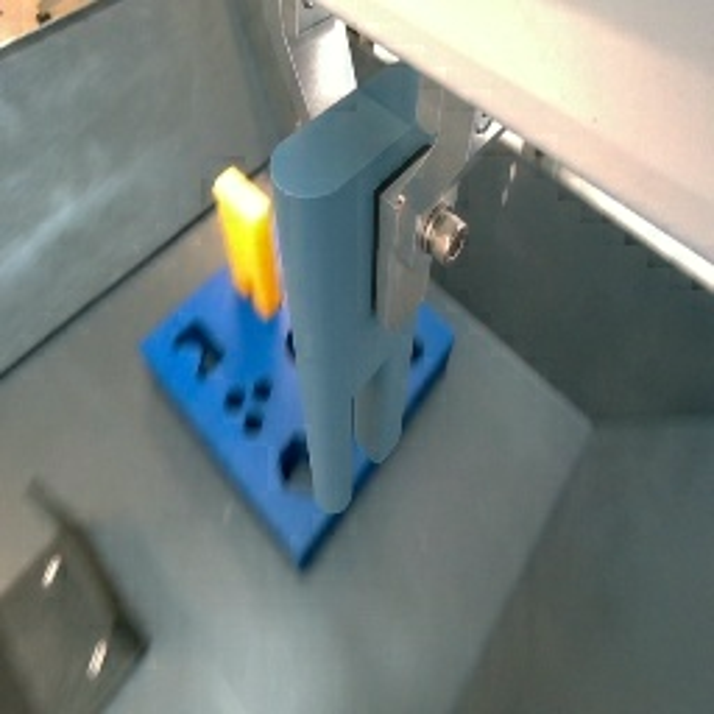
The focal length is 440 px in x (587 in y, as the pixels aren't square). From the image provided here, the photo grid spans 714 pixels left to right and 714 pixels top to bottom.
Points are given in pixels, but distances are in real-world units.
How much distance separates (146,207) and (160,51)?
0.148 meters

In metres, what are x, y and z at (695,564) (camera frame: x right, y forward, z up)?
(0.250, 0.311, -0.113)

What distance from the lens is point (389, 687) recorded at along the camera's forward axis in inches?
14.06

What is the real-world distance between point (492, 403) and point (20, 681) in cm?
46.2

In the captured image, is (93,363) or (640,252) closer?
(640,252)

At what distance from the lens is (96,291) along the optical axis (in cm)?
50.7

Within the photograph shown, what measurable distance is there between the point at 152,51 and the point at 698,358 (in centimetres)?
63.4

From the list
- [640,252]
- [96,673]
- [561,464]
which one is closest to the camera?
[96,673]

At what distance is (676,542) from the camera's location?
12.96 inches

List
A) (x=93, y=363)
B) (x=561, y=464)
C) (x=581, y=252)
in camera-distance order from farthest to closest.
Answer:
(x=93, y=363) > (x=561, y=464) > (x=581, y=252)

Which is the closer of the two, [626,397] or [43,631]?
[43,631]

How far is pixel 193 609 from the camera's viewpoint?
1.237 ft

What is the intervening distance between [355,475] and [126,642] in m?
0.216

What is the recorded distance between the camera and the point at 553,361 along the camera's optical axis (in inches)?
18.41

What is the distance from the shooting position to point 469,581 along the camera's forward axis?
0.394 m

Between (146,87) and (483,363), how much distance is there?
1.564 ft

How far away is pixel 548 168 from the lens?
0.410m

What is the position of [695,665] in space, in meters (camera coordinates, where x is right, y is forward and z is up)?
(0.220, 0.274, -0.146)

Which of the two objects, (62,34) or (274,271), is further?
(62,34)

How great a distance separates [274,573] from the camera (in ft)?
1.285

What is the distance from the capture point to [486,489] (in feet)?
1.412

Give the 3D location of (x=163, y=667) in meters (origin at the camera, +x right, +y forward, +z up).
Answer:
(-0.154, 0.358, -0.194)

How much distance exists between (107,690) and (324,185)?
0.380m
